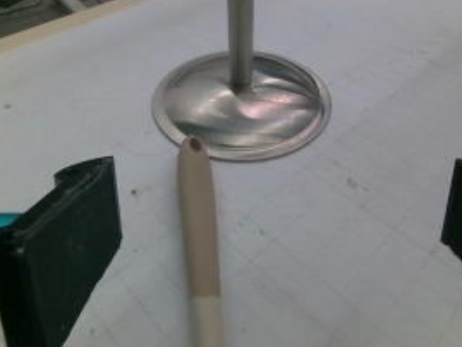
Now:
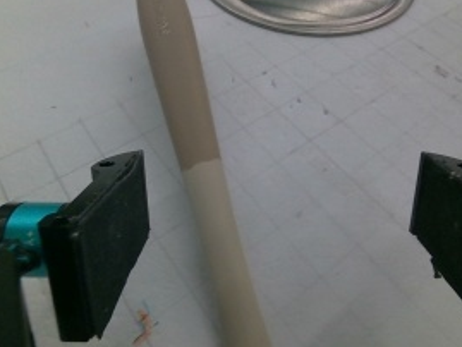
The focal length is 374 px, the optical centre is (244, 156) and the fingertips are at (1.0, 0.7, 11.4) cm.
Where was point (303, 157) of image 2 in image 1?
[245, 277]
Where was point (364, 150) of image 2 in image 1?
[293, 264]
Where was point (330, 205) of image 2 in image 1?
[268, 318]
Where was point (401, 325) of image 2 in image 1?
out of view
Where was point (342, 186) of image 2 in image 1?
[277, 300]
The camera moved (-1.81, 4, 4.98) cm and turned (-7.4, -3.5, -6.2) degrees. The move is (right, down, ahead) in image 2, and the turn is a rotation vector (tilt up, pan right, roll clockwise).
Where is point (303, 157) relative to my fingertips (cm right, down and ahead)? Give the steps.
Same point in image 1: (245, 277)
Lens distortion: small
Without the rotation = (245, 277) rotated by (7.4, 3.5, 6.2) degrees = (257, 226)
Shift in y = 226 - 157 = 69 px
Pixels from centre = 226 - 156 = 70 px
Depth = (focal length * move down - pixels from centre * move ahead) / shift = (374 * 4 - 70 * 4.98) / 69 = (1496 - 348.6) / 69 = 1147.4 / 69 = 16.6 cm
Right of the camera = (x - centre x) * depth / focal length = (303 - 244) * 16.6 / 374 = 2.6 cm
Down from the camera = (y - centre y) * depth / focal length = (157 - 156) * 16.6 / 374 = 0.0 cm
Offset = (right, down, depth) - fingertips = (2.6, 0.0, 16.6) - (1.0, 0.7, 11.4) = (1.6, -0.7, 5.2) cm
Would closing now pinch that exact spot? no
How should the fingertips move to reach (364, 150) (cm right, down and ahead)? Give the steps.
Same point in image 1: (293, 264)
Lens distortion: small
Without the rotation = (293, 264) rotated by (7.4, 3.5, 6.2) degrees = (305, 220)
Shift in y = 220 - 150 = 70 px
Pixels from centre = 220 - 156 = 64 px
Depth = (focal length * move down - pixels from centre * move ahead) / shift = (374 * 4 - 64 * 4.98) / 70 = (1496 - 318.72) / 70 = 1177.28 / 70 = 16.8 cm
Right of the camera = (x - centre x) * depth / focal length = (364 - 244) * 16.8 / 374 = 5.4 cm
Down from the camera = (y - centre y) * depth / focal length = (150 - 156) * 16.8 / 374 = -0.3 cm
Offset = (right, down, depth) - fingertips = (5.4, -0.3, 16.8) - (1.0, 0.7, 11.4) = (4.4, -1.0, 5.4) cm
Would closing now pinch that exact spot? no
